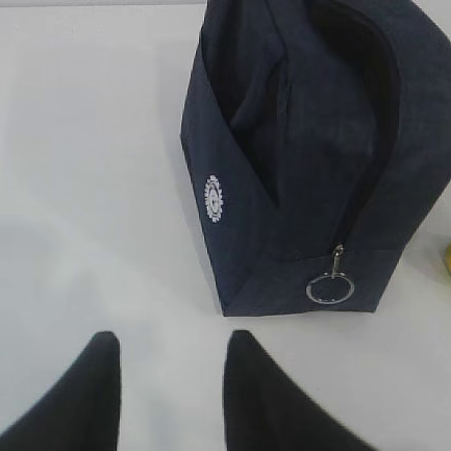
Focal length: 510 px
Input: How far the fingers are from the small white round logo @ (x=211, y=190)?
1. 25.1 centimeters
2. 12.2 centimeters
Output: 1. 25.1 centimeters
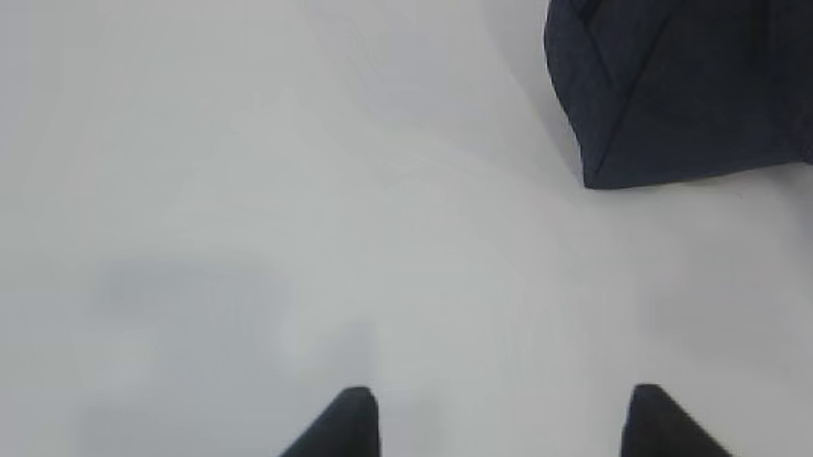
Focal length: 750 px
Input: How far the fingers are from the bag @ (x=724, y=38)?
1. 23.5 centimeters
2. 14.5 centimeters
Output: 1. 23.5 centimeters
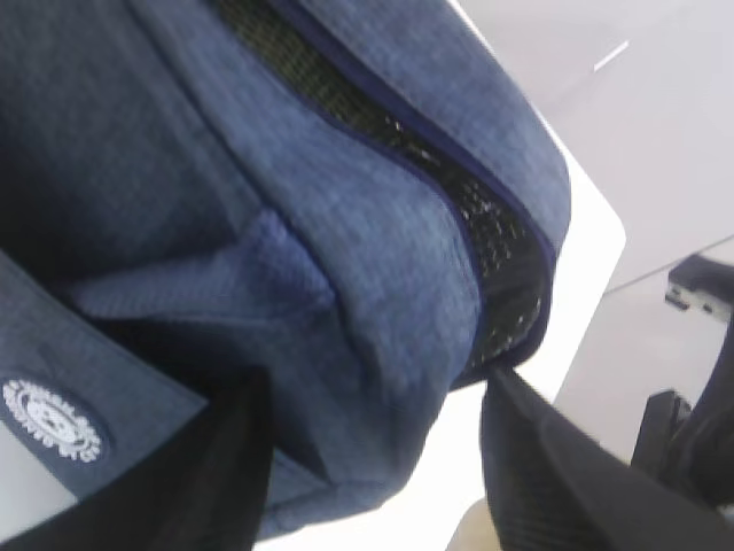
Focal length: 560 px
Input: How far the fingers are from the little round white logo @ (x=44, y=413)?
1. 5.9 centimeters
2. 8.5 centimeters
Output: 2. 8.5 centimeters
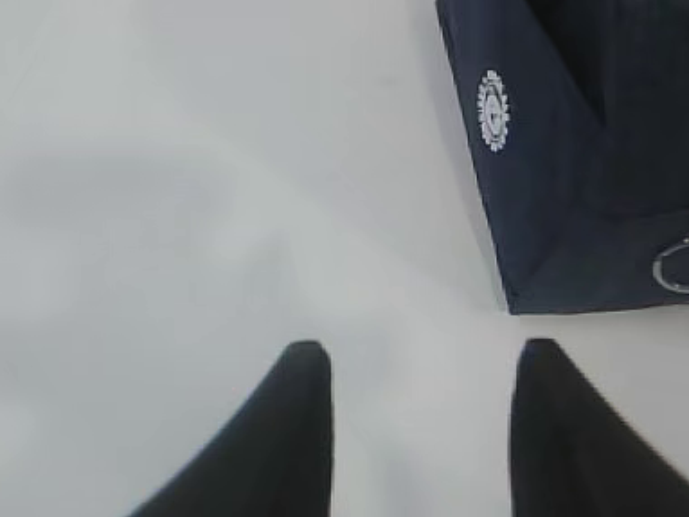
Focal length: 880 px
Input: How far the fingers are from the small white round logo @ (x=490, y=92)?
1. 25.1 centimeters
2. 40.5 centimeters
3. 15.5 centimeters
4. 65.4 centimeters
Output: 1. 25.1 centimeters
